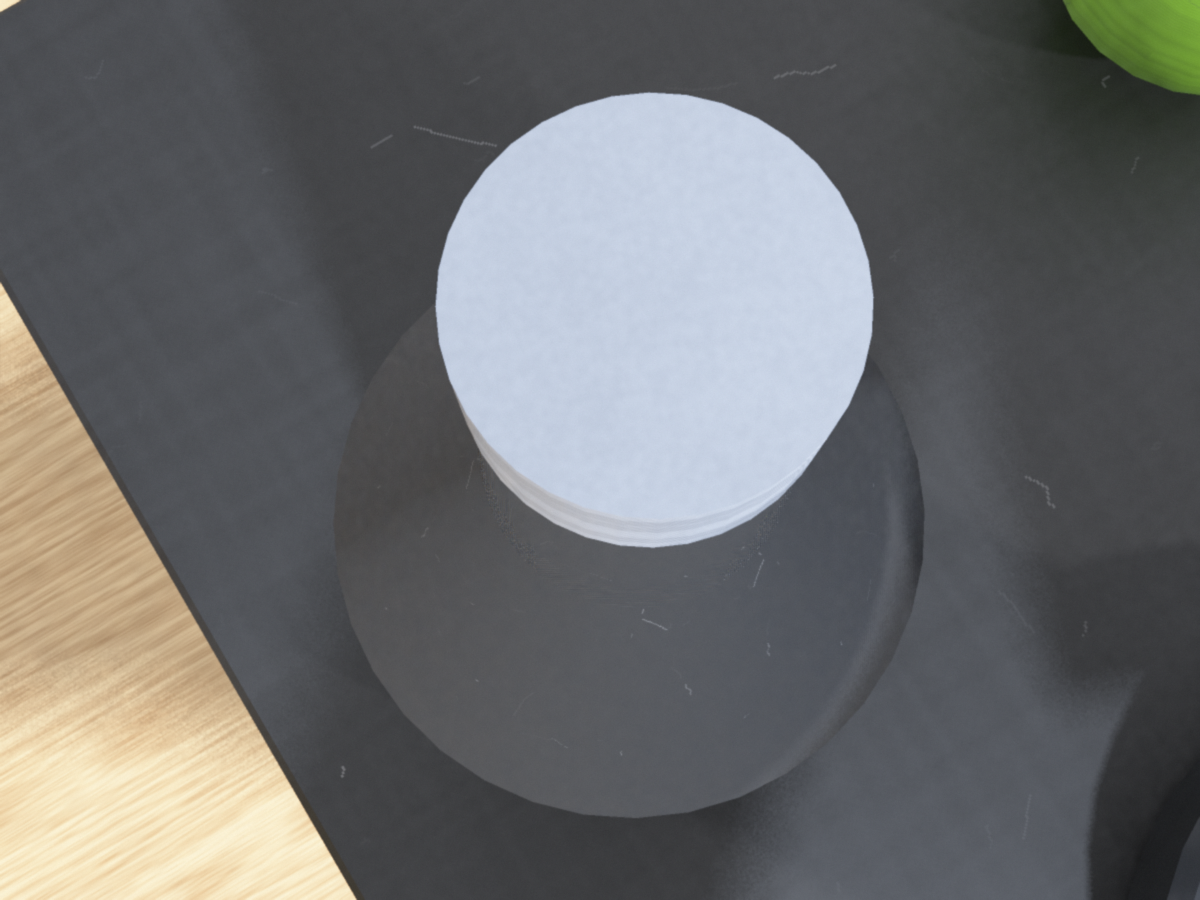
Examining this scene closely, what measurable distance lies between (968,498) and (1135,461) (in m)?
0.039

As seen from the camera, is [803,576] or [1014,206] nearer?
[803,576]

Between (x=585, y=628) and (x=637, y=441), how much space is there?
7.0 cm

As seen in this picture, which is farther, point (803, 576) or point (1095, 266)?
point (1095, 266)

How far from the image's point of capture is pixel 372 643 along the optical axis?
23.7 centimetres

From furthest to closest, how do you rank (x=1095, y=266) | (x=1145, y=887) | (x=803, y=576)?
(x=1095, y=266) > (x=1145, y=887) > (x=803, y=576)

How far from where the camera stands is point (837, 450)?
0.684ft

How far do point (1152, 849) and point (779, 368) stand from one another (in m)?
0.313

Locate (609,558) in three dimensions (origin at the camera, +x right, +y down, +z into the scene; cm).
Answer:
(0.1, 0.9, 15.8)

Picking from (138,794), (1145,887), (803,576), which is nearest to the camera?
(803,576)

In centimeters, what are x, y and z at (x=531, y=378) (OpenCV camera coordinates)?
(-0.5, -0.5, 12.9)

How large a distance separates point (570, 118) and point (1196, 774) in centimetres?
32.2

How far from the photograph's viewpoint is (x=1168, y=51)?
0.404 meters

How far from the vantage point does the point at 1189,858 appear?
0.386 m

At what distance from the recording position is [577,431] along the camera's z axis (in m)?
0.128

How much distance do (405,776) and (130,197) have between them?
0.149m

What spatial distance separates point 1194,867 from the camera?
0.385m

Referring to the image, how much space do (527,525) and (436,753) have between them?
267mm

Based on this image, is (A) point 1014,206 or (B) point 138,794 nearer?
(A) point 1014,206

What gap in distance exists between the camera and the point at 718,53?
0.449 meters

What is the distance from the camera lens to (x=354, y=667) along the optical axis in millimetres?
425

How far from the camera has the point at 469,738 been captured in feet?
0.757

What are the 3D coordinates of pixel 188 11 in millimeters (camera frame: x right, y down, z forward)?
(-98, -104, 450)
